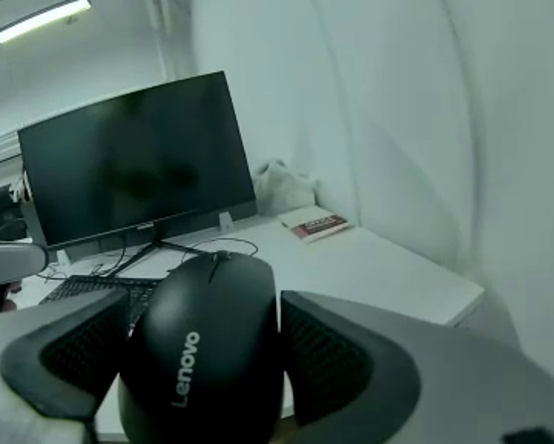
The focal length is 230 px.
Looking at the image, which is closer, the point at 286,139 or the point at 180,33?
the point at 286,139

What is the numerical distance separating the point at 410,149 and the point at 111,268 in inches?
29.72

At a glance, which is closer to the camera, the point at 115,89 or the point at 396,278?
the point at 396,278

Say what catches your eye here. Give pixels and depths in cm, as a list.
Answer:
- black mouse [198,381]: 7.8 cm

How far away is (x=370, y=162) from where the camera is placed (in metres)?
0.523

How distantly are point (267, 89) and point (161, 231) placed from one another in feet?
2.342

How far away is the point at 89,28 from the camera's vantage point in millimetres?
1567

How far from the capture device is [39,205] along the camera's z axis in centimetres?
40.0

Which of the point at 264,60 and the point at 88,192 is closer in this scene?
the point at 88,192

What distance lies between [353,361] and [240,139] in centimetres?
56.7

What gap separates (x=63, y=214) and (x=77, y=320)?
596 millimetres

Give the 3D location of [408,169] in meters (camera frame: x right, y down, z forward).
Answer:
(0.253, -0.088, 0.432)

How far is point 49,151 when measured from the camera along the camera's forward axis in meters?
0.378

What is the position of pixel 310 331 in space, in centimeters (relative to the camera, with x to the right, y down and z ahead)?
(1.4, 4.3, 9.4)

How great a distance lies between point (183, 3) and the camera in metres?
1.834

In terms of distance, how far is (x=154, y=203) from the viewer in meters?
0.522

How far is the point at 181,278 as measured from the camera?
0.104 meters

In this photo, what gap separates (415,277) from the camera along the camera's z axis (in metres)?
0.391
